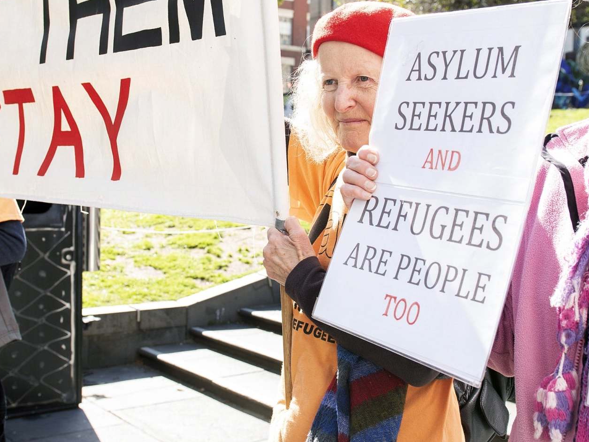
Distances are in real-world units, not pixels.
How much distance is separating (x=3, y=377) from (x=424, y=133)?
4484 mm

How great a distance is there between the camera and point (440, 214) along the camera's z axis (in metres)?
1.48

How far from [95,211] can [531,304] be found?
5.33 meters

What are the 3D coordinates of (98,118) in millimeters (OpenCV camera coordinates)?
(-494, -257, 2167)

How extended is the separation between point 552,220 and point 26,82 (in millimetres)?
1585

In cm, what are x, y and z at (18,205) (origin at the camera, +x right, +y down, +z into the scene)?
(-103, -6, 323)

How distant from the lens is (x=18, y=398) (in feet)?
17.9

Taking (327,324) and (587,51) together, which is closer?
(327,324)

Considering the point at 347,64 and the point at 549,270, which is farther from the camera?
the point at 347,64

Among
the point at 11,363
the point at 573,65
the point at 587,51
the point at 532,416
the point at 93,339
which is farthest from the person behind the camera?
the point at 573,65

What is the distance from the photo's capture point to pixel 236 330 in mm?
7305

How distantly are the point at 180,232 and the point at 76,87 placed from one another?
810cm

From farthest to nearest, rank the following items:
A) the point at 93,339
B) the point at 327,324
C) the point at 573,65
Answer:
the point at 573,65 → the point at 93,339 → the point at 327,324

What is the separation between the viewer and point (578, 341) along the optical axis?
134cm

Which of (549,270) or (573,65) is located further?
(573,65)

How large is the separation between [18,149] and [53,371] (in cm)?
343

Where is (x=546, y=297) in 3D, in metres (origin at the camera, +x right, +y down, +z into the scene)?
(0.42, 0.13, 1.42)

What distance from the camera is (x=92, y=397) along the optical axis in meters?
6.04

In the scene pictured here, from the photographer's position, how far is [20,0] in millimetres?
2447

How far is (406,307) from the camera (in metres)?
1.49

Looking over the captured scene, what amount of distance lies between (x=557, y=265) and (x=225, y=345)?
5.65m

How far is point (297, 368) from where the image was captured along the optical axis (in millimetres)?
1973

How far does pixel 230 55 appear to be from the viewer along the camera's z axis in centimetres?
179
